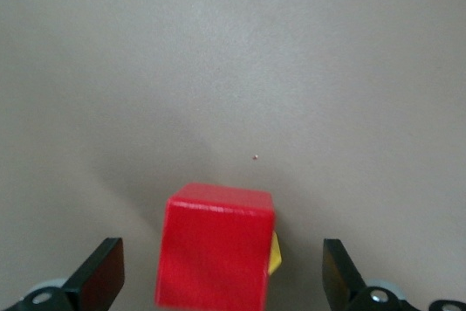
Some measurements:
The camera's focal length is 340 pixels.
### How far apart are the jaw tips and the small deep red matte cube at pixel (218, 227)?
1.7 cm

